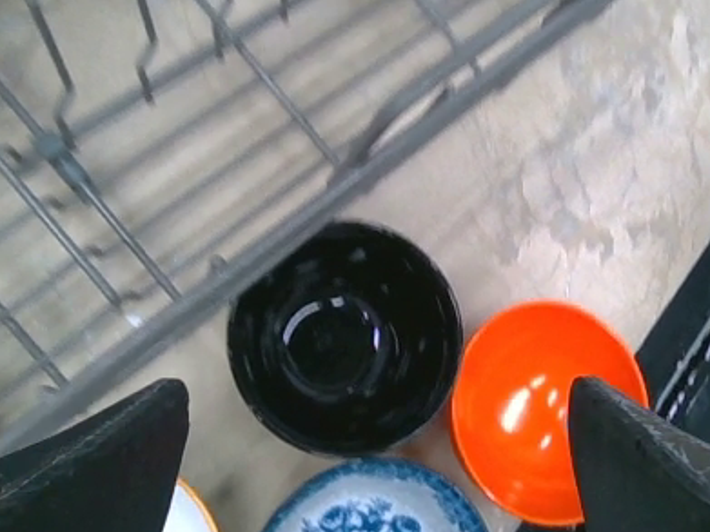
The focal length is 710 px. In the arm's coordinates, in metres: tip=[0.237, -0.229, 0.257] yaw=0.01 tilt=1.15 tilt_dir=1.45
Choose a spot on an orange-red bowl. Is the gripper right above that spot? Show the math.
Orange-red bowl: at (525, 358)
Where the gripper would land: (266, 451)
Offset right in the picture: about 0.133 m
Offset up in the picture: about 0.050 m
Picture right, in the arm's axes = (cos(yaw), sin(yaw)) = (cos(0.01), sin(0.01)) = (1.000, 0.010)
Picture up, in the arm's axes = (-sin(yaw), cos(yaw)) = (-0.010, 1.000)
Move = offset right * picture right + offset up * picture up = 0.133 * (1.000, 0.010) + 0.050 * (-0.010, 1.000) = (0.133, 0.051) m
New position = tip + move = (0.237, -0.229) + (0.133, 0.051) = (0.370, -0.178) m
Length of the move = sqrt(0.133^2 + 0.051^2) = 0.142 m
Lined up (within 0.02 m)? 0.142 >= 0.02, so no
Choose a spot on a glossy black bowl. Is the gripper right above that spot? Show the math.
Glossy black bowl: at (347, 336)
Where the gripper would land: (266, 451)
Offset right in the picture: about 0.038 m
Offset up in the picture: about 0.060 m
Picture right, in the arm's axes = (cos(yaw), sin(yaw)) = (cos(0.01), sin(0.01)) = (1.000, 0.010)
Picture up, in the arm's axes = (-sin(yaw), cos(yaw)) = (-0.010, 1.000)
Move = offset right * picture right + offset up * picture up = 0.038 * (1.000, 0.010) + 0.060 * (-0.010, 1.000) = (0.037, 0.060) m
New position = tip + move = (0.237, -0.229) + (0.037, 0.060) = (0.274, -0.169) m
Length of the move = sqrt(0.037^2 + 0.060^2) = 0.070 m
Lined up (within 0.02 m)? 0.070 >= 0.02, so no
